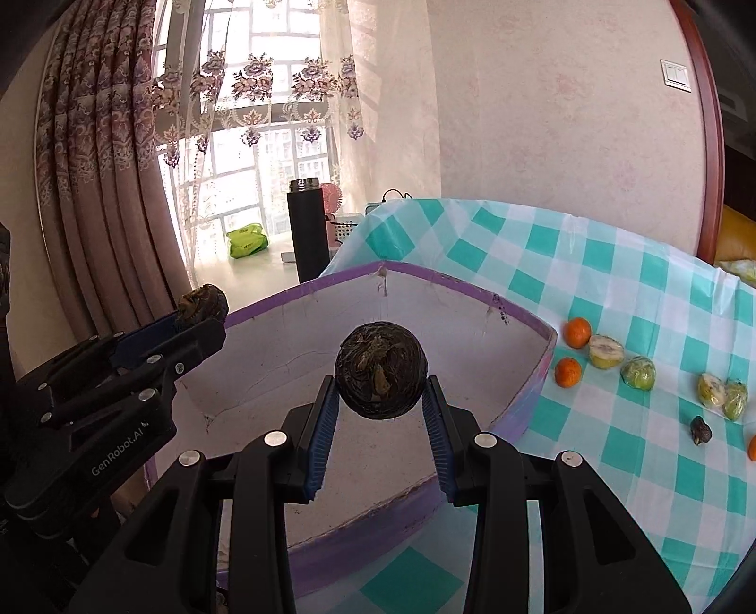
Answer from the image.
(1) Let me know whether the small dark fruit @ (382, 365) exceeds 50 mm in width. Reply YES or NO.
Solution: NO
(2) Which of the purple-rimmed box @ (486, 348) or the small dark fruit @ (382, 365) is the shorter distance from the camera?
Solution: The small dark fruit
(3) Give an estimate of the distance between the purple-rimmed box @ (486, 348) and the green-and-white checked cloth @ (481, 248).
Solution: ~242 mm
